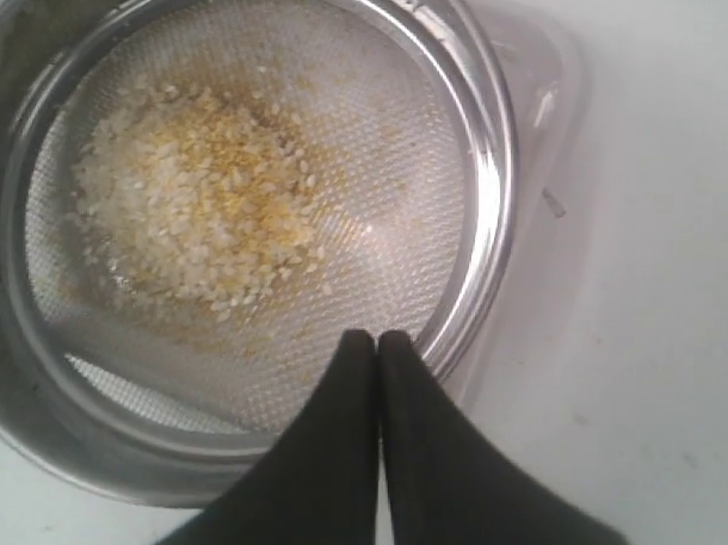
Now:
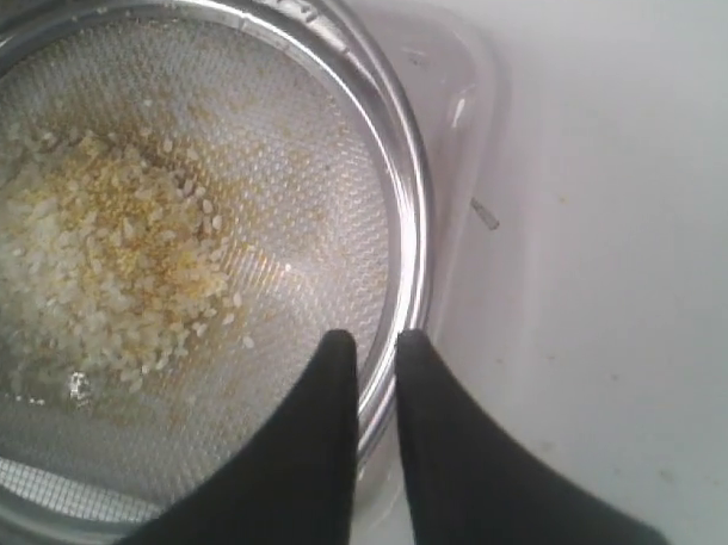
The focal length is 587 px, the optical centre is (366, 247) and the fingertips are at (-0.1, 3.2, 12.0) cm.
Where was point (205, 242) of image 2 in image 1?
[299, 198]
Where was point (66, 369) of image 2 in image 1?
[164, 293]
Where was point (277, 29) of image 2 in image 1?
[386, 14]
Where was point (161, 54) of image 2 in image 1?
[278, 27]
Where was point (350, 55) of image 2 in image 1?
[446, 44]
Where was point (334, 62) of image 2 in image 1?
[434, 49]
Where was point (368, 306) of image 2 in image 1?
[437, 271]
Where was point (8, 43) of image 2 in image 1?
[149, 3]
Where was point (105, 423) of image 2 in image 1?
[189, 347]
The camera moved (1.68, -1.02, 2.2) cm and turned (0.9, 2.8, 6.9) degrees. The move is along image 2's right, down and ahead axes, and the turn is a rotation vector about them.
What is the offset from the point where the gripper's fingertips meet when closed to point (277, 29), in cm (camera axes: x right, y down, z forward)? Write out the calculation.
Match in image 1: (386, 14)
Lens distortion: small
Corrected for the turn = (386, 14) rotated by (-0.9, -2.8, -6.9) degrees = (330, 25)
Parallax in x = 330 - 277 = 53 px
Pixels from centre = 330 - 366 = -36 px
Depth = (focal length · move right - pixels from centre · move ahead) / parallax = (587 · 1.68 - (-36) · 2.2) / 53 = (986.16 - (-79.2)) / 53 = 1065.36 / 53 = 20.1 cm
Right of the camera = (x - centre x) · depth / focal length = (277 - 366) · 20.1 / 587 = -3.0 cm
Down from the camera = (y - centre y) · depth / focal length = (29 - 247) · 20.1 / 587 = -7.5 cm
Offset = (right, down, depth) - fingertips = (-3.0, -7.5, 20.1) - (-0.1, 3.2, 12.0) = (-2.9, -10.7, 8.1) cm
Between the fingers? no
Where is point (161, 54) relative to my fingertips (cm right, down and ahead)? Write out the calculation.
Match in image 1: (278, 27)
Lens distortion: small
Corrected for the turn = (278, 27) rotated by (-0.9, -2.8, -6.9) degrees = (224, 49)
Parallax in x = 224 - 161 = 63 px
Pixels from centre = 224 - 366 = -142 px
Depth = (focal length · move right - pixels from centre · move ahead) / parallax = (587 · 1.68 - (-142) · 2.2) / 63 = (986.16 - (-312.4)) / 63 = 1298.56 / 63 = 20.6 cm
Right of the camera = (x - centre x) · depth / focal length = (161 - 366) · 20.6 / 587 = -7.2 cm
Down from the camera = (y - centre y) · depth / focal length = (54 - 247) · 20.6 / 587 = -6.8 cm
Offset = (right, down, depth) - fingertips = (-7.2, -6.8, 20.6) - (-0.1, 3.2, 12.0) = (-7.1, -10.0, 8.6) cm
Between the fingers? no
